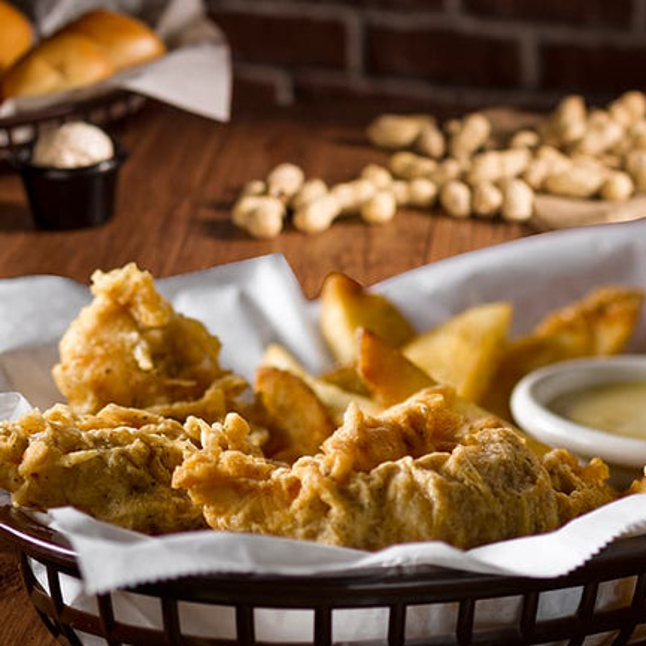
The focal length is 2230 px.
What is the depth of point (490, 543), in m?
0.845
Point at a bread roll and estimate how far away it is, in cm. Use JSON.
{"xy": [118, 38], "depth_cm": 145.0}
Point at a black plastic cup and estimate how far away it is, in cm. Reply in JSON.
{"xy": [72, 191], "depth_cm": 134.6}
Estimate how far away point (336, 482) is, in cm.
84.2
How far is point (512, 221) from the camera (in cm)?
136.9
